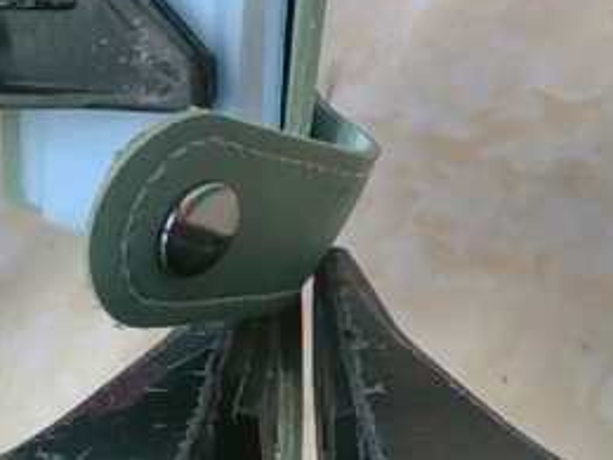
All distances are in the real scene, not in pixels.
[request] how far away is the spot at pixel 371,206 from the spot at pixel 465,248
[reply] ~5 cm.
[request] The spot at pixel 166,244 nearer to the lens than the spot at pixel 163,48?
[reply] Yes.
[request] The spot at pixel 371,206 — depth?
[reply] ~37 cm.
[request] what's the real distance the spot at pixel 166,244 to the spot at pixel 529,182
[reply] ~25 cm.
[request] i need the depth for the spot at pixel 468,366
[reply] ~31 cm.
